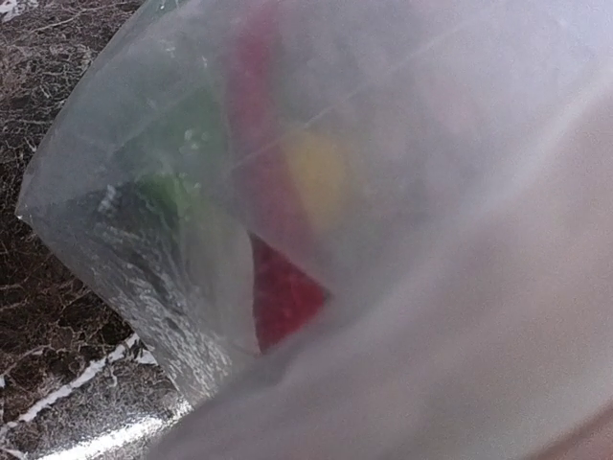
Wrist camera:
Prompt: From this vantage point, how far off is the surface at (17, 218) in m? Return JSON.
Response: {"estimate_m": 0.136}

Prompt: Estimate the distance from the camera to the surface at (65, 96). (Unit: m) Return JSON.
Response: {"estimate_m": 0.160}

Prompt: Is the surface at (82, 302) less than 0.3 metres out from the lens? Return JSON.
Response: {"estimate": true}

